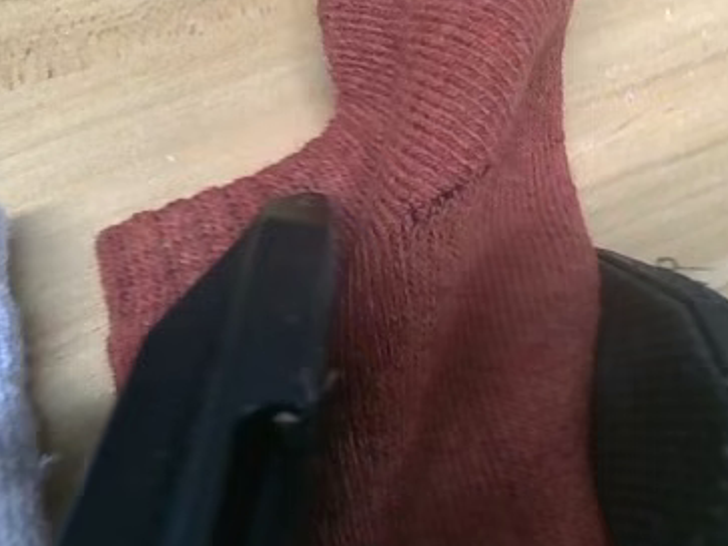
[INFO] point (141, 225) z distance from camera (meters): 0.10
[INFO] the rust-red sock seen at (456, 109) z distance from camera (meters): 0.09
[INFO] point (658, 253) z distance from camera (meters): 0.12
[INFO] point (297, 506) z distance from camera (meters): 0.07
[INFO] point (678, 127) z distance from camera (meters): 0.13
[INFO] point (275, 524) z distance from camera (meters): 0.07
